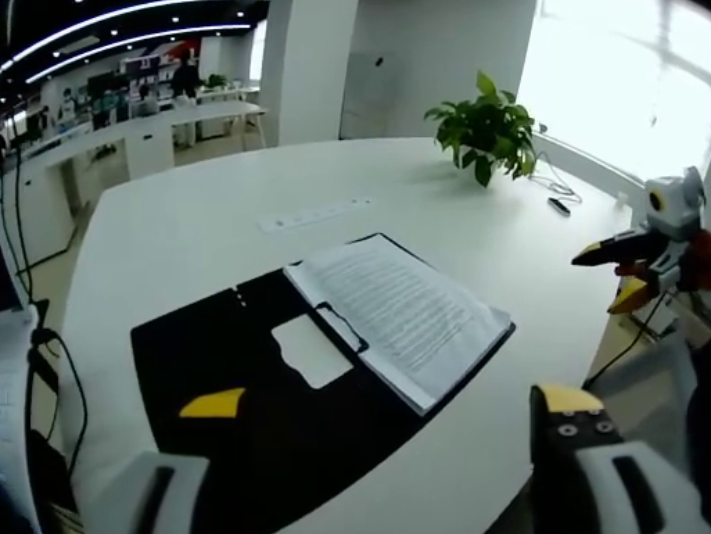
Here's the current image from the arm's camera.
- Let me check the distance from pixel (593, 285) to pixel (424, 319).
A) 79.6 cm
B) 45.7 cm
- B)
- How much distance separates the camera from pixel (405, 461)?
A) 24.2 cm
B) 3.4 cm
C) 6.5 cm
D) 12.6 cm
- A)
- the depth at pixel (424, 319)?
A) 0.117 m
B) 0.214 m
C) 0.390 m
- C)
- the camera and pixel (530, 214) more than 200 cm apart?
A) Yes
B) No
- B)
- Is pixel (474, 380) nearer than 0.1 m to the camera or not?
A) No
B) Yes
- A)
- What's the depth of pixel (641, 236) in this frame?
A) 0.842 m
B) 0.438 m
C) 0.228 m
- C)
